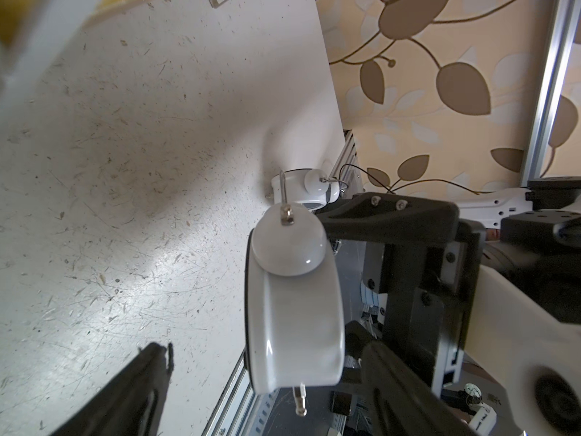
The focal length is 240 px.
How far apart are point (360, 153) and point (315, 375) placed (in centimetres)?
77.8

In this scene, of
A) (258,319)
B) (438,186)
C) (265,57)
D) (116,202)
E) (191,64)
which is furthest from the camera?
(438,186)

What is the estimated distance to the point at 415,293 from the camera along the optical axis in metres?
0.15

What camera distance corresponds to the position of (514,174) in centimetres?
68.6

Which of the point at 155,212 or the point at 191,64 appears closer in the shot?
the point at 155,212

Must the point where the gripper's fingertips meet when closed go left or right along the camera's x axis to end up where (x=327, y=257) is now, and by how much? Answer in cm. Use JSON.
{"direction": "right", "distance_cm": 2.6}

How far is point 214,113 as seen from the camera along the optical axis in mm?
293

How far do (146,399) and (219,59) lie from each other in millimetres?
332

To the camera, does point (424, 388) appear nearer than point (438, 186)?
Yes

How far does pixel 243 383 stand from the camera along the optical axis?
1.119 feet

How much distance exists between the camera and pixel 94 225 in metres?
0.18

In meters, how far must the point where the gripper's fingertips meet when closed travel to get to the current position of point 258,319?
0.01

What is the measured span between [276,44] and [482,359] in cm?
45.2

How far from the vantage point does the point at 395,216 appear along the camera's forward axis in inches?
5.42

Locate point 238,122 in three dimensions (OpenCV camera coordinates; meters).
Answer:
(-0.073, -0.124, 0.330)

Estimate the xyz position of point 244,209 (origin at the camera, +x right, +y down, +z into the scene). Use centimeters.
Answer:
(-6.7, -1.1, 34.2)

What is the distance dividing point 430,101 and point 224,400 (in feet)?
2.44

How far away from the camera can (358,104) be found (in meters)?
0.72

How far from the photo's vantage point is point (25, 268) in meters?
0.15

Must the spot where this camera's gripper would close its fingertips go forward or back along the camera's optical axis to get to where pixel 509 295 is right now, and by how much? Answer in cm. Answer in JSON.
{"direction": "forward", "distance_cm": 2.9}

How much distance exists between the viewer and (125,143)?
203mm

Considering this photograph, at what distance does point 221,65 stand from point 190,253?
22.3 centimetres

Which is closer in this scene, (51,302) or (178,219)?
(51,302)

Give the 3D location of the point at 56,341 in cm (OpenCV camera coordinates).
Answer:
(-17.3, 8.6, 16.3)

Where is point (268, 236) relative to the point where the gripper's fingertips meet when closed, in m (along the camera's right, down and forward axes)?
(-0.001, -0.042, 0.018)

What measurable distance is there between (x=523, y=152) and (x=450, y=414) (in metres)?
0.81

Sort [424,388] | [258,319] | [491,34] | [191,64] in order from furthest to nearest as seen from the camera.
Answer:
[491,34] > [191,64] > [258,319] > [424,388]
